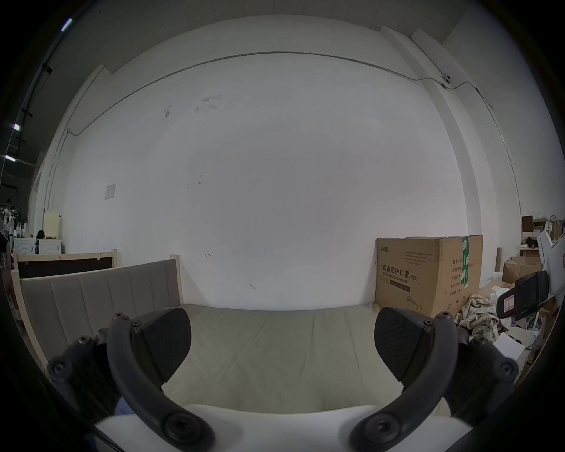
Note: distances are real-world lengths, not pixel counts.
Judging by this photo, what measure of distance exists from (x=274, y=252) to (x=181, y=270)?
76.6cm

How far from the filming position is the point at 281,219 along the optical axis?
1.151 metres

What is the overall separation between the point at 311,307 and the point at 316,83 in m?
1.996

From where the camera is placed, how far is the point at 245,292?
1.120 metres

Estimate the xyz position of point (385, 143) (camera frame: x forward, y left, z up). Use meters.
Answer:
(1.169, -0.896, 0.725)

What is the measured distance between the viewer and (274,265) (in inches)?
44.53

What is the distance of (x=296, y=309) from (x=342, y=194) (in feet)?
2.938

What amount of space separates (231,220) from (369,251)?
103.9cm

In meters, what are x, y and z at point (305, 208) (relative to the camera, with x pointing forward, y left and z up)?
(1.153, -0.157, 0.128)

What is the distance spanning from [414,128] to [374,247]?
135.0cm

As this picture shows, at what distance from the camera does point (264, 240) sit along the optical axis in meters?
1.144

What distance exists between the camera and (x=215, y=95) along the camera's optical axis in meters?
1.242

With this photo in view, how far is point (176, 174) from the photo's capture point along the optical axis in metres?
1.191

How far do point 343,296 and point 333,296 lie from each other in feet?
0.259

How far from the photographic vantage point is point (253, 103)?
48.12 inches

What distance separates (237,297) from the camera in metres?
1.119

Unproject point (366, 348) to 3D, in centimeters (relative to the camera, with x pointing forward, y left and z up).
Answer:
(55.8, -37.7, -55.1)

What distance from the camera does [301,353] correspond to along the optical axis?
591 mm

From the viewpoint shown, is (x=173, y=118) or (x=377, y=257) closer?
(x=377, y=257)
